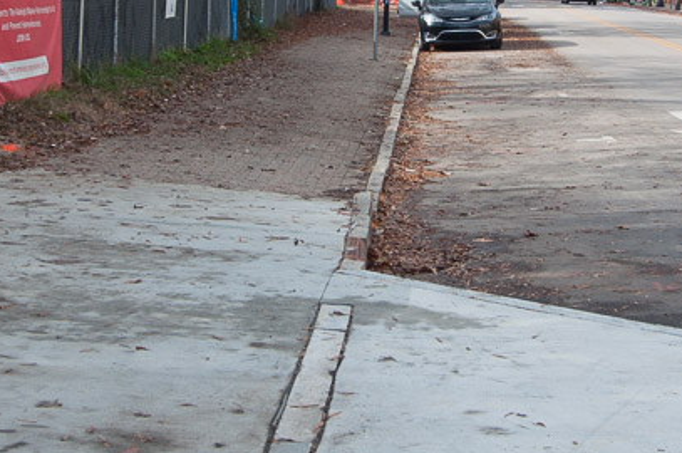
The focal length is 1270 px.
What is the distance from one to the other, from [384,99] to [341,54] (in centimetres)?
866

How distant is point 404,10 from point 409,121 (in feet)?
110

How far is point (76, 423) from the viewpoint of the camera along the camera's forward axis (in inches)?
196

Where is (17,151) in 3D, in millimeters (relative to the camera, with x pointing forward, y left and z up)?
(11910, 2991, 692)

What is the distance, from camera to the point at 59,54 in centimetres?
1552

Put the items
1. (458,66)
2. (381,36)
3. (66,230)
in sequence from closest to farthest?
(66,230)
(458,66)
(381,36)

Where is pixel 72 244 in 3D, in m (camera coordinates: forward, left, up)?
(8.22, 1.71, -0.11)

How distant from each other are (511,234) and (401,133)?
6522 mm

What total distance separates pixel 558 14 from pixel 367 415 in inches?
2063

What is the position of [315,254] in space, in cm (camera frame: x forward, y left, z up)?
(850, 17, -18)

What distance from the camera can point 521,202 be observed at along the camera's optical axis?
11.3 meters

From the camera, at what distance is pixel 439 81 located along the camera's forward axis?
2395 cm

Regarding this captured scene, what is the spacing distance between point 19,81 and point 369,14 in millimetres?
35653

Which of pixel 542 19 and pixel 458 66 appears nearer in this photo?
pixel 458 66

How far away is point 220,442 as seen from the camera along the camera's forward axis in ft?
16.0

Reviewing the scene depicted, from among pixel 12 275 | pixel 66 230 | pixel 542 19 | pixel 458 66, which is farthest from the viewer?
pixel 542 19

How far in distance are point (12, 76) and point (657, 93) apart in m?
10.7

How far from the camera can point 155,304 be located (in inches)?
272

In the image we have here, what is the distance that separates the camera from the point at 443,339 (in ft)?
21.7

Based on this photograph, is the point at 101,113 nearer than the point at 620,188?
No

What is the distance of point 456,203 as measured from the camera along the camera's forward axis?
37.2ft

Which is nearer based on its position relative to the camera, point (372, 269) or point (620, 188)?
point (372, 269)

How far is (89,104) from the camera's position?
49.4 feet
